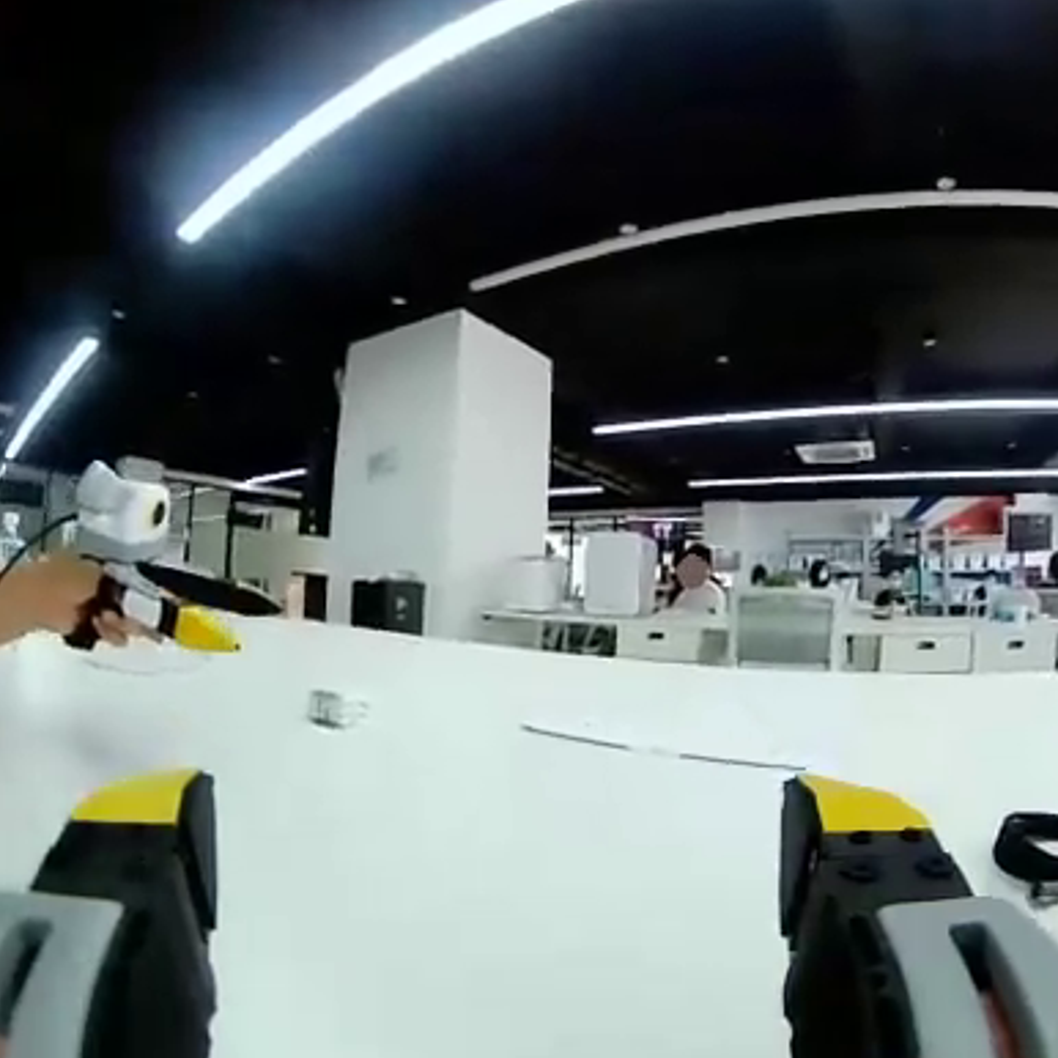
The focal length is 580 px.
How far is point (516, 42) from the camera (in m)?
1.583
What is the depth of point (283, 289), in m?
3.275
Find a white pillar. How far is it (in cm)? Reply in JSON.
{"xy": [445, 426], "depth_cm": 334.1}
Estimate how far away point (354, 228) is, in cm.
275.4
